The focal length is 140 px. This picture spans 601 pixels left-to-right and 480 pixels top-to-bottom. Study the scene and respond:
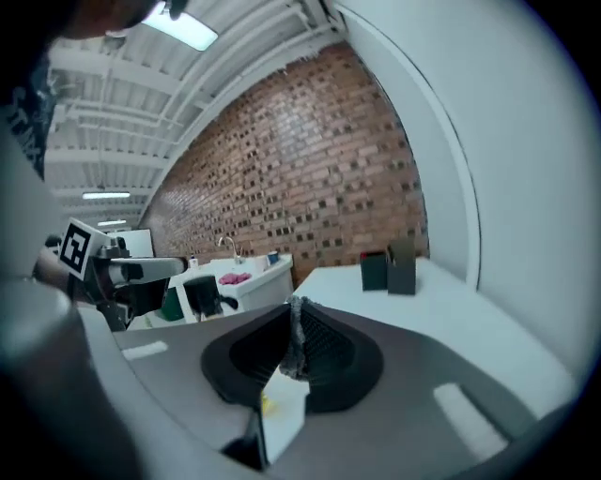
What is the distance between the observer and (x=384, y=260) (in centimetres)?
39.1

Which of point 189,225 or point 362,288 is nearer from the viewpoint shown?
point 362,288

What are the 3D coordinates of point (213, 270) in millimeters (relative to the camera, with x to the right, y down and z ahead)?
(-669, 278, 1004)

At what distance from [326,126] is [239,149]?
745 mm

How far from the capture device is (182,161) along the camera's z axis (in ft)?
5.159

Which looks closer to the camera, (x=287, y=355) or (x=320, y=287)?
(x=287, y=355)

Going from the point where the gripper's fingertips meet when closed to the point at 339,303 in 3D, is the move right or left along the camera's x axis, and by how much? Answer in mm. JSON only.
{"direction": "right", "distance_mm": 132}

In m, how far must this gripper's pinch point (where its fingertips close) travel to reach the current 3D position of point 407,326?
0.301

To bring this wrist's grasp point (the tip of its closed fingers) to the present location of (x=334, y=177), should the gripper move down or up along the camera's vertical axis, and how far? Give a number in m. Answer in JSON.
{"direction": "up", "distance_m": 0.390}

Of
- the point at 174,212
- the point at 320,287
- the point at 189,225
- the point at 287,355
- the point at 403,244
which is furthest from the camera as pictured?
the point at 174,212

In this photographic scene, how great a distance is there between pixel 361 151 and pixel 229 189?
1070 mm

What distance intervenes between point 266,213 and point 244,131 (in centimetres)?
76.7

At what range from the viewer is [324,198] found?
0.819 metres

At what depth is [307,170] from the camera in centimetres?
84.0

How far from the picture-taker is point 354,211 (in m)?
0.753

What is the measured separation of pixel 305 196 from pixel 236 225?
26.32 inches

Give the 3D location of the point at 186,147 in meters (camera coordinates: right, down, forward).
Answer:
(-1.602, -1.259, 1.515)

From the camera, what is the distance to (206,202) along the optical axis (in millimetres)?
1333

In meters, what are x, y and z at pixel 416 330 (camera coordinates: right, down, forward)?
(0.239, 0.194, 0.204)

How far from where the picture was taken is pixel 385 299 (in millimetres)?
350

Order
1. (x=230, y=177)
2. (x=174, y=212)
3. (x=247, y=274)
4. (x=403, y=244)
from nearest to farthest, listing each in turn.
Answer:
(x=403, y=244), (x=247, y=274), (x=230, y=177), (x=174, y=212)

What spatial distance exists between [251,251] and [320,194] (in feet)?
2.306

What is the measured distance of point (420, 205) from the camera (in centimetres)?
59.3

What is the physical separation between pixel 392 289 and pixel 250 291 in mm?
554

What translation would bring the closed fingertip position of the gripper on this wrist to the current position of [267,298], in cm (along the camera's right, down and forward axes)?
(-15.8, 28.2, 59.5)

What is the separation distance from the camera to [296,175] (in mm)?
877

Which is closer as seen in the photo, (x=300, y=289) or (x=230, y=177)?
(x=300, y=289)
